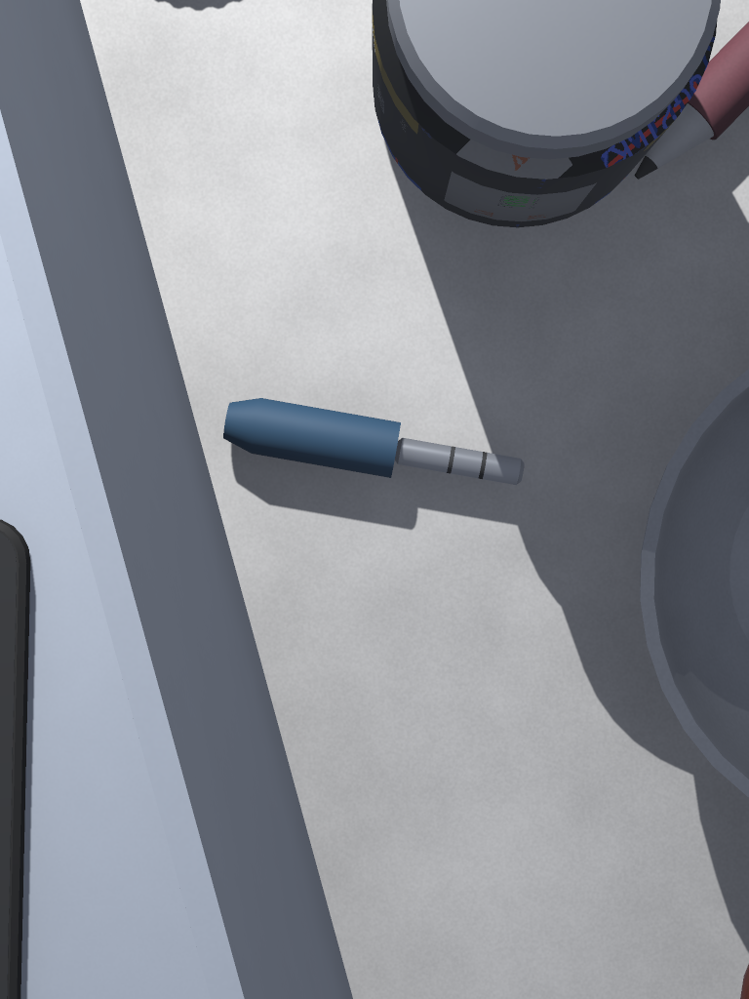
Depth reading at the spot at (19, 400)?
Options: 42.6 cm | 20.1 cm
42.6 cm
What's the distance from my viewpoint to the plug at (352, 442)?
Options: 80.9 cm | 157.2 cm | 41.6 cm
41.6 cm
How far does the camera sit from the spot at (382, 583)?
Options: 94.2 cm | 63.6 cm | 139.3 cm | 43.0 cm
43.0 cm
Estimate the true distance between the plug at (352, 442) and the spot at (507, 208).
Options: 29.0 cm | 13.7 cm | 6.5 cm | 61.5 cm
6.5 cm
In three-dimensional space, how far apart are the spot at (503, 72) and the spot at (202, 163)?
Options: 6.0 cm | 11.6 cm
11.6 cm
how far is it the spot at (19, 400) to the spot at (36, 519)
Options: 2.8 cm | 12.2 cm | 5.9 cm
2.8 cm
Can you see whether the spot at (503, 72) or the spot at (36, 519) is farther from the camera?
Options: the spot at (503, 72) | the spot at (36, 519)
the spot at (36, 519)
